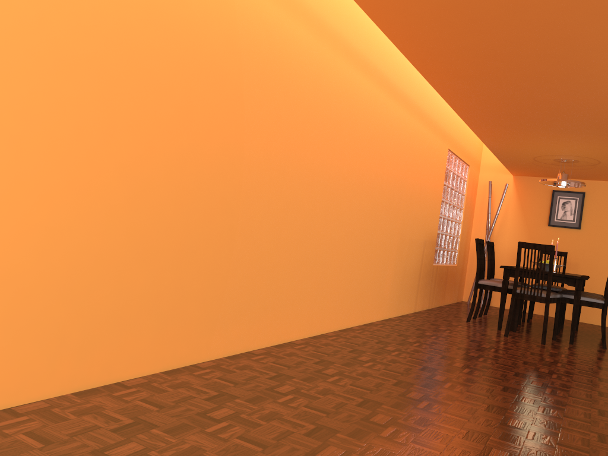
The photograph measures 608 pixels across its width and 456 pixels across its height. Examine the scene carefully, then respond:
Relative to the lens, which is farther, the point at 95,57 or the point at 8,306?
the point at 95,57

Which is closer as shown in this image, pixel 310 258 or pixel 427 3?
pixel 427 3

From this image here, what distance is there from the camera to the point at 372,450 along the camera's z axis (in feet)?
5.41

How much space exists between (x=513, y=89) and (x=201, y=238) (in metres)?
2.26

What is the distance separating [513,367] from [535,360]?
42cm

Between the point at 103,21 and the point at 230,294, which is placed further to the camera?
the point at 230,294

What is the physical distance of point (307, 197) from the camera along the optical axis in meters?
3.06

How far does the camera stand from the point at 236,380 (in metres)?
2.20

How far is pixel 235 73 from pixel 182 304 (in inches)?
41.2

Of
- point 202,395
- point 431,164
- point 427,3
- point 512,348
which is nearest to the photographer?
point 202,395

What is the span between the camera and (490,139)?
4.87 meters

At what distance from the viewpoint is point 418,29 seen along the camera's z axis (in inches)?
102

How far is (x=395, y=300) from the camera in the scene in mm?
4641

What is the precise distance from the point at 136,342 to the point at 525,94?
2.81 m

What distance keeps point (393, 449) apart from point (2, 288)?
1295mm

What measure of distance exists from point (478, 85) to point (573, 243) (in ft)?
12.9

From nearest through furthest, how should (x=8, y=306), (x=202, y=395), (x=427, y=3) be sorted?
(x=8, y=306)
(x=202, y=395)
(x=427, y=3)

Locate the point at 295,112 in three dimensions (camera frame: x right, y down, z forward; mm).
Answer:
(-47, -624, 2846)

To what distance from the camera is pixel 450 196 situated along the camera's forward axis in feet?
19.5

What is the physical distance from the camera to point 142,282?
2.02 m

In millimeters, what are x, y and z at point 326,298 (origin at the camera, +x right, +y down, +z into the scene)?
(145, 459, 3431)

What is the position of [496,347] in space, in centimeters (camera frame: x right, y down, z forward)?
(140, 86, 383)

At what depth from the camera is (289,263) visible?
297 centimetres
